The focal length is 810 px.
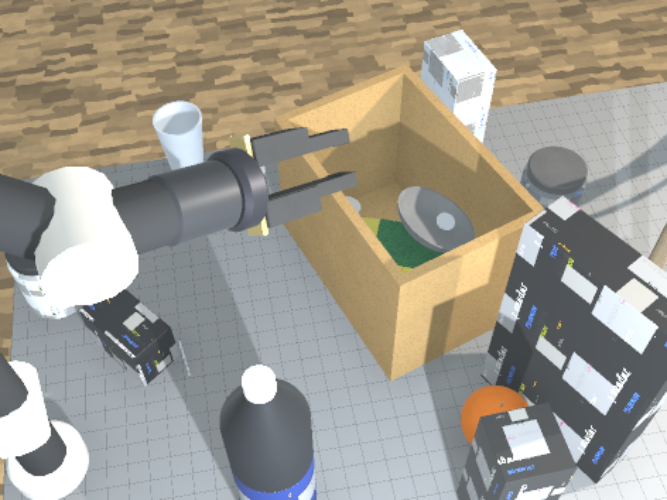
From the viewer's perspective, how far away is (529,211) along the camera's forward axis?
3.112 feet

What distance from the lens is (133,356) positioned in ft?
3.265

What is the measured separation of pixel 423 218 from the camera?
102.9cm

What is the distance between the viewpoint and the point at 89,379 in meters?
1.059

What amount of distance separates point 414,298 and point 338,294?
8.03 inches

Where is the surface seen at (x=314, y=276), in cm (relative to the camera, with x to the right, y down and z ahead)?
(-2.7, 3.7, 115.6)

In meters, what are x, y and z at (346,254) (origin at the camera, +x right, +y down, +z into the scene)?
(0.016, 0.006, 1.000)

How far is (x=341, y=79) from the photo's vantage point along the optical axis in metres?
2.327

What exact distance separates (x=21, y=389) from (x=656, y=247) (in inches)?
30.86

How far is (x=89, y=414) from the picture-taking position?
1.029 metres

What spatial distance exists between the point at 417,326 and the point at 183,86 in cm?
154.9

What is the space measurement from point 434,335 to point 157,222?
0.501 metres

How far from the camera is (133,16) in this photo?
99.08 inches

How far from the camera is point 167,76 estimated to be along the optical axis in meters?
2.345

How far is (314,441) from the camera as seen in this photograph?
1.007 metres

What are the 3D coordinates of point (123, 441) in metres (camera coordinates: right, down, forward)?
(-0.263, 0.240, 1.007)
